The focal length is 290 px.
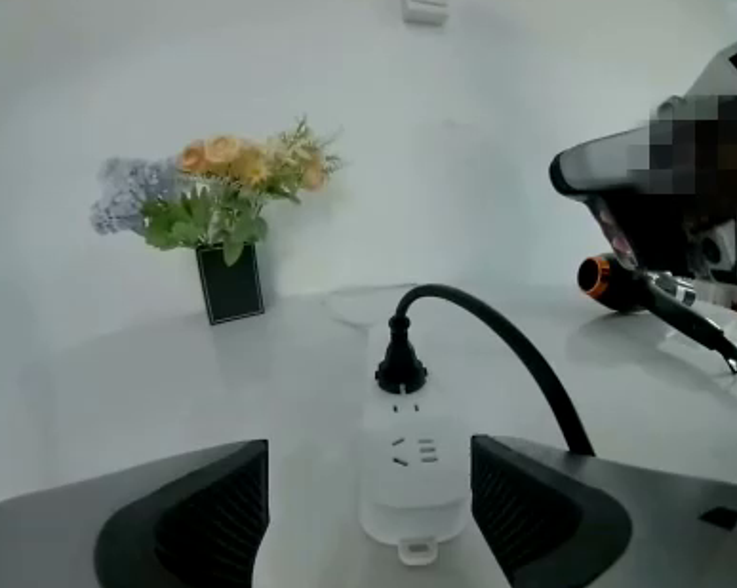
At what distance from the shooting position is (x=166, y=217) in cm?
31.4

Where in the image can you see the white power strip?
(408, 469)

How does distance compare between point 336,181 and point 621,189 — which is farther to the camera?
point 336,181

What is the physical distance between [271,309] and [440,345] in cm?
30.0

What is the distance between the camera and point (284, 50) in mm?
447

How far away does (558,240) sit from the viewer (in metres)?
0.627

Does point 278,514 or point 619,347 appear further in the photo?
point 619,347

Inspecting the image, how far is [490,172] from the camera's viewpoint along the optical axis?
22.11 inches

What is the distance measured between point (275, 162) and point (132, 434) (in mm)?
319

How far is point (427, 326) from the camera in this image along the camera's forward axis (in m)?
0.390

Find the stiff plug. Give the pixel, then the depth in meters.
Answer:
(400,368), 0.194 meters

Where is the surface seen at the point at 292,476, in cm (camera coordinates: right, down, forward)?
(-5.0, 11.8, 16.4)

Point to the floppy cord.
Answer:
[534,354]

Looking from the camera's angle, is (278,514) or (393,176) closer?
(278,514)

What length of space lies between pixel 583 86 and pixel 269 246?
862 millimetres

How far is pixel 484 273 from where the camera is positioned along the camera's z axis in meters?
0.611

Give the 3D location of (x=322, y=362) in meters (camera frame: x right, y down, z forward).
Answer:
(-0.050, 0.075, 0.307)

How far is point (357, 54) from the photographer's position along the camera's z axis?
0.468 meters

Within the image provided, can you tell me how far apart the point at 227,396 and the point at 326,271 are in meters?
0.346

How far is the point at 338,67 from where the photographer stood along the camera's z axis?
0.470 m
